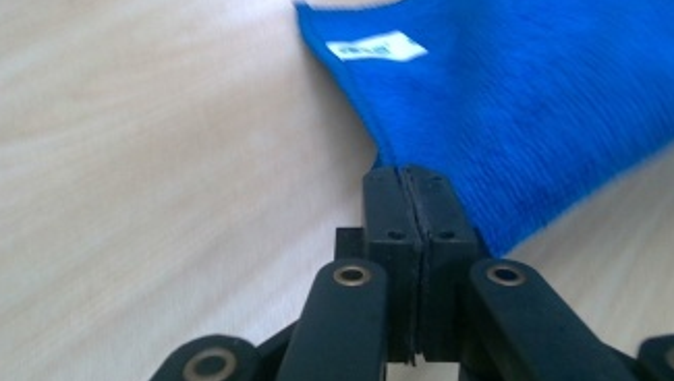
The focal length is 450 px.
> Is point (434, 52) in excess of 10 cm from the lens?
Yes
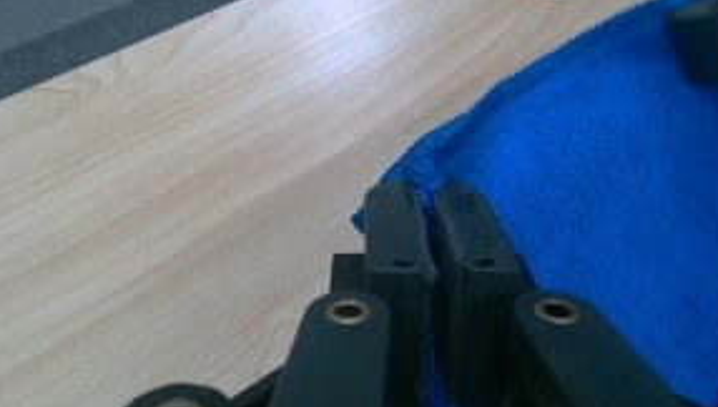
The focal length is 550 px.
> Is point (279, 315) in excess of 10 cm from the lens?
Yes
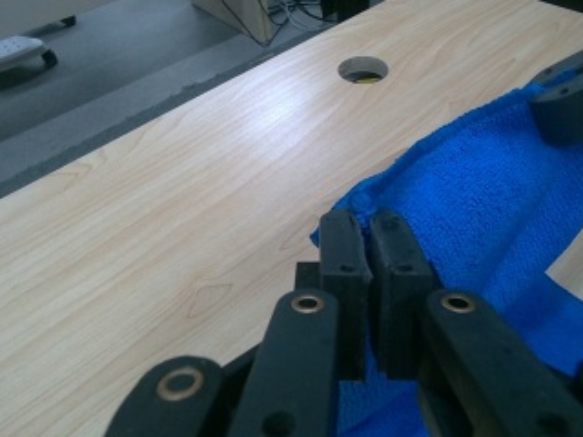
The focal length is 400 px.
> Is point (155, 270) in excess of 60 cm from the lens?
No
